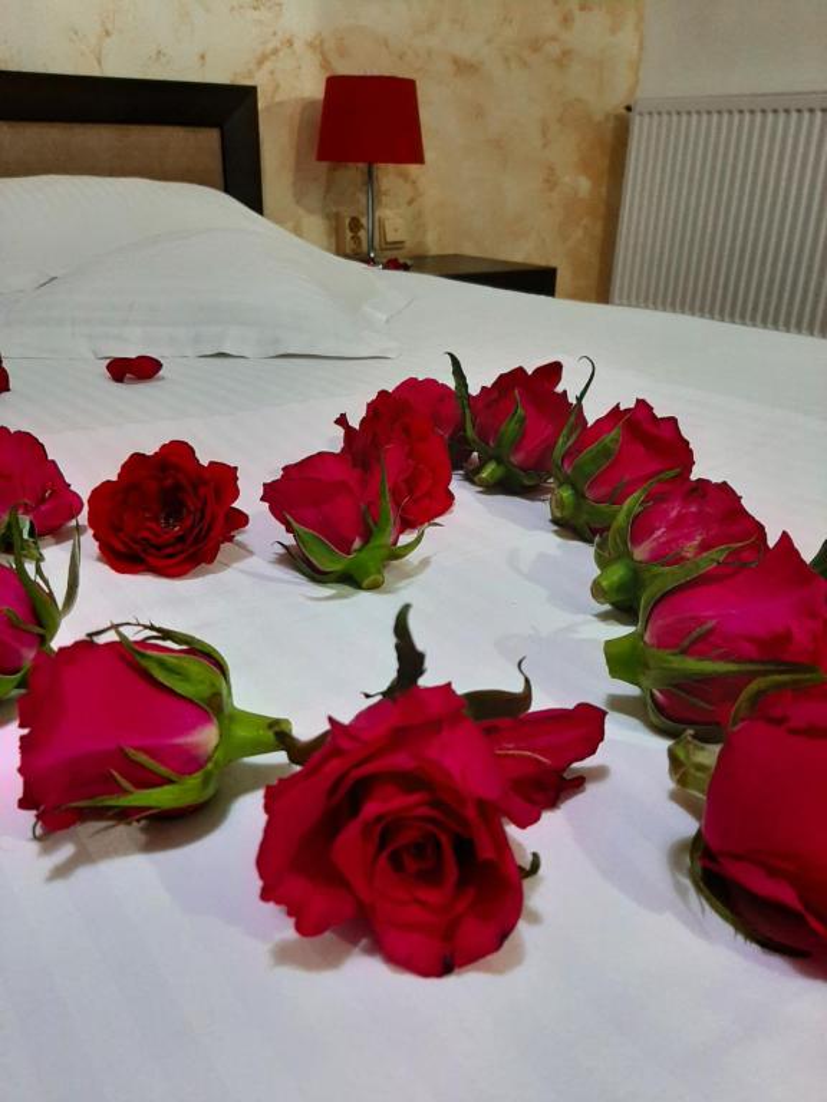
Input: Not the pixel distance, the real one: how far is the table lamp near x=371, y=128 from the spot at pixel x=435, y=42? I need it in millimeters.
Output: The distance is about 466 mm.
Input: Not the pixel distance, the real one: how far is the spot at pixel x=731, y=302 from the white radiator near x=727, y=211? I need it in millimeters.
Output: The distance is about 217 mm.
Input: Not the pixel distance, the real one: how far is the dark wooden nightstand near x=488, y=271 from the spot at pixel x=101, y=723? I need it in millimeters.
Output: The distance is about 2303 mm.
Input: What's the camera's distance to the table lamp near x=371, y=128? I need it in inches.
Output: About 118.3 in from the camera.
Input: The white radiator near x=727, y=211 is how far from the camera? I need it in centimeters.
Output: Approximately 355.2 cm.
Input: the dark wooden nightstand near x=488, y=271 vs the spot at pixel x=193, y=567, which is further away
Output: The dark wooden nightstand near x=488, y=271, it's more distant.
